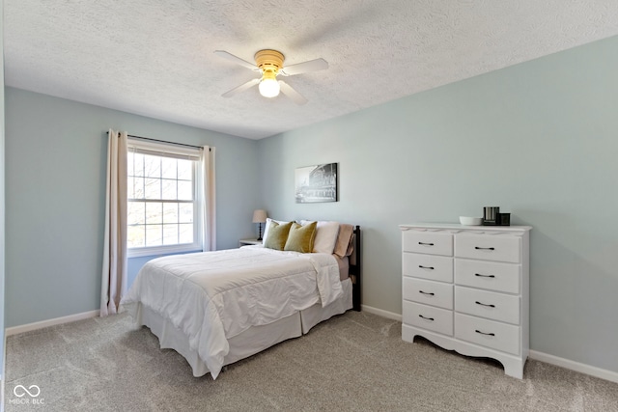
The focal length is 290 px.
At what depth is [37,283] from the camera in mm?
3010

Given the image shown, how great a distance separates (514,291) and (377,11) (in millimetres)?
2159

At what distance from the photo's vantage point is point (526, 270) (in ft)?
7.59

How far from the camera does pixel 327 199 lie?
12.9ft

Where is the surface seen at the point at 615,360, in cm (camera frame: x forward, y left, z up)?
(208, -217, -109)

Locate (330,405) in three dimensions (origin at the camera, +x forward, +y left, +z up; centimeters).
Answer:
(187, -14, -127)

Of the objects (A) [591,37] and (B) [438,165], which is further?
(B) [438,165]

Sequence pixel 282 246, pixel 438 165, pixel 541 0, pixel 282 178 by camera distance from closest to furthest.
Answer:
1. pixel 541 0
2. pixel 438 165
3. pixel 282 246
4. pixel 282 178

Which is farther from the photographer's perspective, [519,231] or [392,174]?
[392,174]

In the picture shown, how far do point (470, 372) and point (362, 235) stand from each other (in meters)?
1.72

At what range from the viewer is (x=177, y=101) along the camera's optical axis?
3264mm

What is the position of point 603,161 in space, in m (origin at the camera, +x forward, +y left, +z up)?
(2.13, -2.13, 0.32)

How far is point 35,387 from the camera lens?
6.68ft

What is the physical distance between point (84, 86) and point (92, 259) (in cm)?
186

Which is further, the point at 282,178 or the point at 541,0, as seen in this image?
the point at 282,178

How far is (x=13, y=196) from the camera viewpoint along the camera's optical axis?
2.86 meters

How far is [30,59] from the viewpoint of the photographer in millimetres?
2377

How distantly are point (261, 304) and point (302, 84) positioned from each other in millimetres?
2071

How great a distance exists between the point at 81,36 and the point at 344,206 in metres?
2.92

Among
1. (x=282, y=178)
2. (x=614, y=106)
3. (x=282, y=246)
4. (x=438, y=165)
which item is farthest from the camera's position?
(x=282, y=178)

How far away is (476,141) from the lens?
107 inches

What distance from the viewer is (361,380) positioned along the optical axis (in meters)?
2.12

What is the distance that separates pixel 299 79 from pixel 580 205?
249 cm
